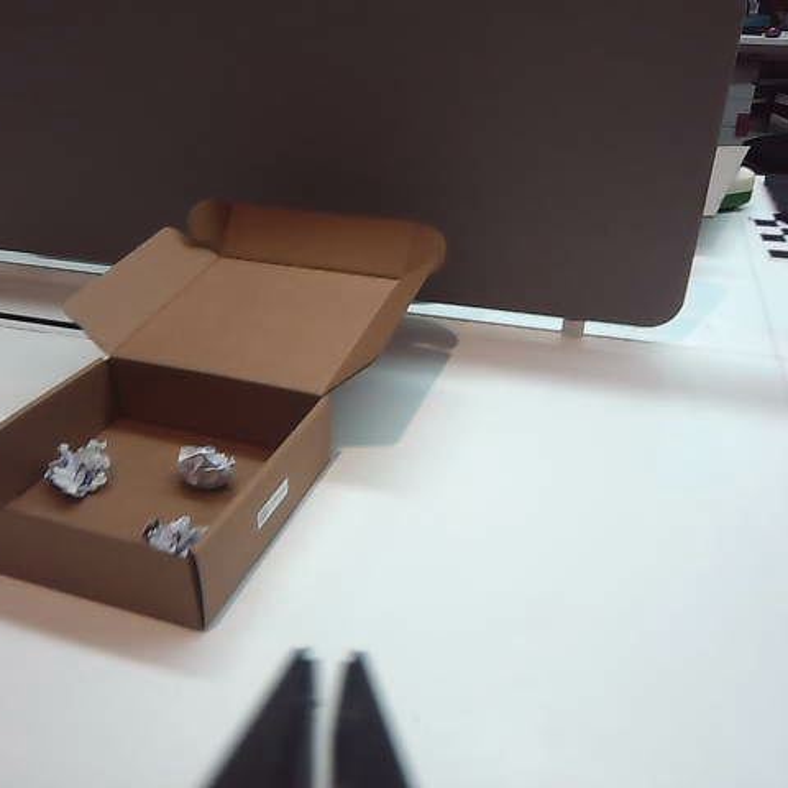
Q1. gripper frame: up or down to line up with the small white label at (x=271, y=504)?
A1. down

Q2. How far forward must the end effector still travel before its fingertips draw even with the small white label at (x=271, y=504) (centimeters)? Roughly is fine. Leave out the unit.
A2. 32

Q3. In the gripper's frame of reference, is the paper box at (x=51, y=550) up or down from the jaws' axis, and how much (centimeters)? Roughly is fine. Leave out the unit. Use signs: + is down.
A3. 24

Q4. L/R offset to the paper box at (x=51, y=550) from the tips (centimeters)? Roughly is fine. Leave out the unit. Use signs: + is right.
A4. -21

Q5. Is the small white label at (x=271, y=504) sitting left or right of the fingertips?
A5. left

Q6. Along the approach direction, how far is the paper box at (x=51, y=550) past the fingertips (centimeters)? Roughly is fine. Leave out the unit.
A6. 27

